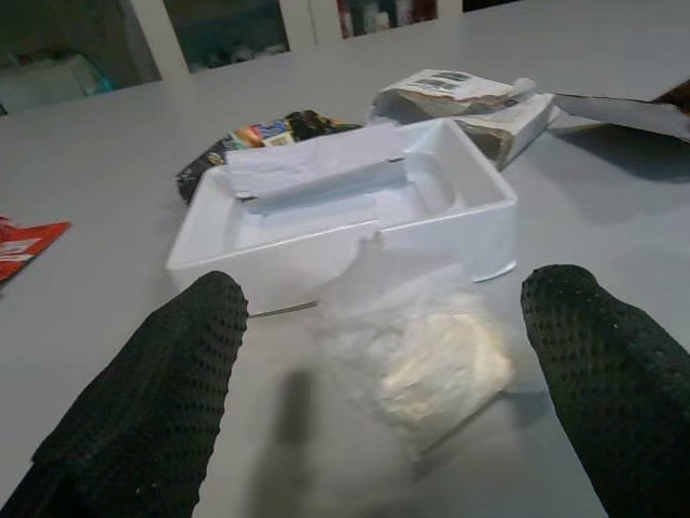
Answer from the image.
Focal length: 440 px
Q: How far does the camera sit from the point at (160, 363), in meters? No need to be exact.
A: Estimated at 0.07 meters.
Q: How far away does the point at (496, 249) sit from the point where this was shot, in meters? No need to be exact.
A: The camera is 0.18 meters from the point at (496, 249).
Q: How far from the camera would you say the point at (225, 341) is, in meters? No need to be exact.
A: It's about 0.09 meters away.
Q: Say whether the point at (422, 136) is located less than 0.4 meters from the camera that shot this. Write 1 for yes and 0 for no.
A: 1
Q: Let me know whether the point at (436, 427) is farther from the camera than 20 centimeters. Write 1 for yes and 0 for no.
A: 0
